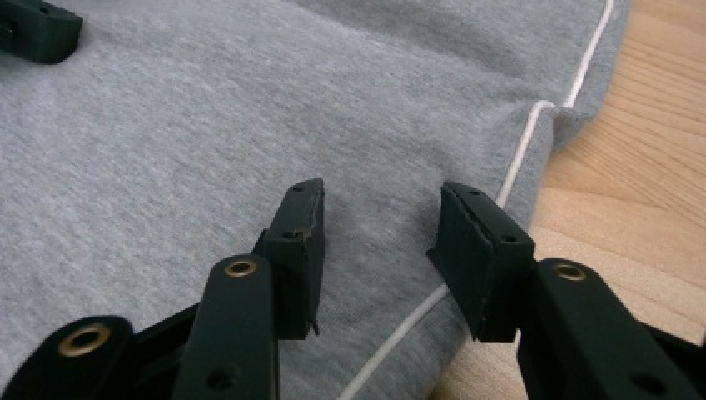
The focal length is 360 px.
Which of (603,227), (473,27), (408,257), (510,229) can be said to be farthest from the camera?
(473,27)

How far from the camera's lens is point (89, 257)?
0.310 feet

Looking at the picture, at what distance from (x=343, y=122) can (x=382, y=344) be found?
0.215 feet

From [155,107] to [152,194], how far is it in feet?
0.12

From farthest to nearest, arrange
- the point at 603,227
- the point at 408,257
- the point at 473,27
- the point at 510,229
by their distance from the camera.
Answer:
the point at 473,27, the point at 603,227, the point at 408,257, the point at 510,229

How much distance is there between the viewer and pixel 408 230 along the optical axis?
0.315ft

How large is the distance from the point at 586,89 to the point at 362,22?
8.7 centimetres

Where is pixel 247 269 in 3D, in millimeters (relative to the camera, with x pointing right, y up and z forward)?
(-20, -13, 68)

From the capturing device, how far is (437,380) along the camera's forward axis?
0.08 metres

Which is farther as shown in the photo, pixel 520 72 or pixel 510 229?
pixel 520 72

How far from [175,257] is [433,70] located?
3.98 inches

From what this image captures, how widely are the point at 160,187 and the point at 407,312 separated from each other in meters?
0.08

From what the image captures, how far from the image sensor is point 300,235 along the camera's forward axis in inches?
2.81

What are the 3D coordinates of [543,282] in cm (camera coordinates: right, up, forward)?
(3.4, -1.5, 6.4)

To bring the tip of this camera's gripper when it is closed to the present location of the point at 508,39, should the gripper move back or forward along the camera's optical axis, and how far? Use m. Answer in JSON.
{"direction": "forward", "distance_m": 0.023}

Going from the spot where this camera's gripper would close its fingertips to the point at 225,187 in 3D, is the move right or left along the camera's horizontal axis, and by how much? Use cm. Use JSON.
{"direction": "left", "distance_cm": 4.5}

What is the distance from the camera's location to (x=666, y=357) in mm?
48

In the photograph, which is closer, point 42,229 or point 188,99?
point 42,229

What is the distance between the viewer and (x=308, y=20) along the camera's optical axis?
5.88 inches

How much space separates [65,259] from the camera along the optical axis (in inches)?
3.70

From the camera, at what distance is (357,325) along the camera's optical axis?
0.09 meters

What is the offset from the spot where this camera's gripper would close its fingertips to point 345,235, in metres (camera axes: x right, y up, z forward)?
(-0.011, -0.003, -0.017)

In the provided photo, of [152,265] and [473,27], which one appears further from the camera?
[473,27]

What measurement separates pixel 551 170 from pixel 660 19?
106 millimetres

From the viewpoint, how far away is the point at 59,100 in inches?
5.20

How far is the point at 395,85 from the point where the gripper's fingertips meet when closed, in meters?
0.05

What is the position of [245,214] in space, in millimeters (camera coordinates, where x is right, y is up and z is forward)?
(-29, -4, 99)
